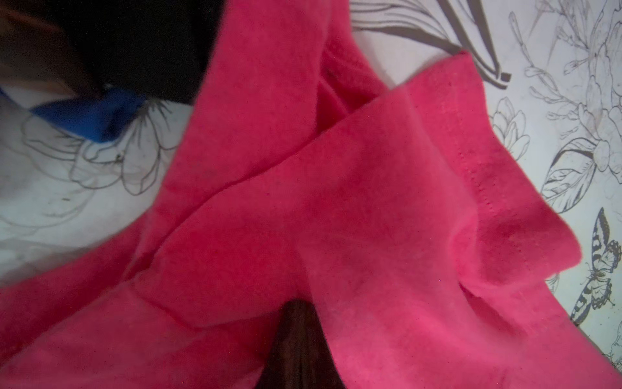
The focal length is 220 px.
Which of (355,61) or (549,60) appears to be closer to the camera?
(355,61)

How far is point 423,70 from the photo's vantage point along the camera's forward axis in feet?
0.34

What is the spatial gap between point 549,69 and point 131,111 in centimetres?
21.7

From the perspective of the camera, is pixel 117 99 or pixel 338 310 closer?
pixel 117 99

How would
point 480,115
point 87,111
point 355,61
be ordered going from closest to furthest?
1. point 87,111
2. point 355,61
3. point 480,115

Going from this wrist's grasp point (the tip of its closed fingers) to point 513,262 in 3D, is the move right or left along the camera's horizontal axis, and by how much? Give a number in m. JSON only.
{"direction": "right", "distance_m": 0.115}

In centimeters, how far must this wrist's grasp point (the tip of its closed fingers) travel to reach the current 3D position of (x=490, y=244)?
10.7

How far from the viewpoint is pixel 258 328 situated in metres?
0.09

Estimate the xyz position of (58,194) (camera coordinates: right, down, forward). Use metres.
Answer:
(-0.079, 0.001, 0.070)

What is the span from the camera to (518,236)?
11.9 centimetres

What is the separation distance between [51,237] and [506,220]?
200 mm

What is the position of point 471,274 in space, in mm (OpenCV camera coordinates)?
(89, 41, 115)

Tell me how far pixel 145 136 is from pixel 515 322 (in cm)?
20.7

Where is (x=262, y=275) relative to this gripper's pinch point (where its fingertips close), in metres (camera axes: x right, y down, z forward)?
(-0.015, -0.020, -0.013)

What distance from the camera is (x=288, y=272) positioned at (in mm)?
85

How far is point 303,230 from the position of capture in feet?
0.28

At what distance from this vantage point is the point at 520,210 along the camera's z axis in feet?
0.39

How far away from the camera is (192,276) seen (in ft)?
0.25

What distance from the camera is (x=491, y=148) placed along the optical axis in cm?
11.6

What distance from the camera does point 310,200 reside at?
8.7cm

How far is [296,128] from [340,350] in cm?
8.9

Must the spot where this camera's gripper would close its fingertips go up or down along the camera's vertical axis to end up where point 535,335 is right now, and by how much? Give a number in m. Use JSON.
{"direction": "down", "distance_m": 0.032}

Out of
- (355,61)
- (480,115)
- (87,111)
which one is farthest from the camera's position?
(480,115)

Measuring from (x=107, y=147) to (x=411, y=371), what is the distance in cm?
15.6

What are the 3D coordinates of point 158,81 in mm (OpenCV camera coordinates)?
(-42, -30, 65)

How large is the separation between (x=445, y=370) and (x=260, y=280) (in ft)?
0.36
